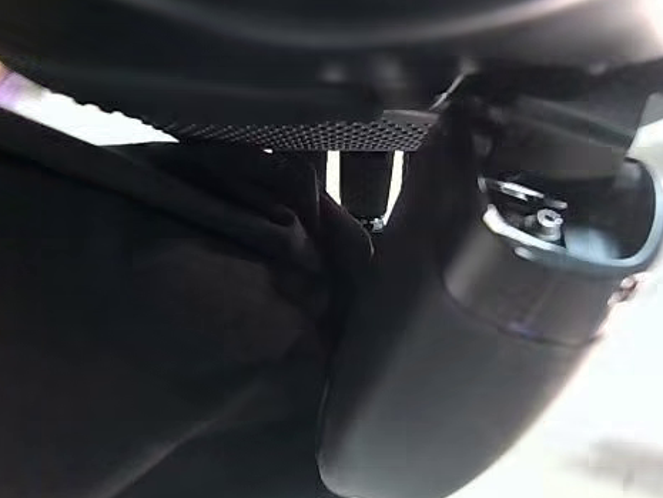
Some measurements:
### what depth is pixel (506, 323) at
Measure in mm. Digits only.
60

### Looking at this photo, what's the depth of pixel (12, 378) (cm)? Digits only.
7

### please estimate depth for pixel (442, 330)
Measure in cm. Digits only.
6

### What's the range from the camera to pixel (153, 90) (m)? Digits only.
0.07

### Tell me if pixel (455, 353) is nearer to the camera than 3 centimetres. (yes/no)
no

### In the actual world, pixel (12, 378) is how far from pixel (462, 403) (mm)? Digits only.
71

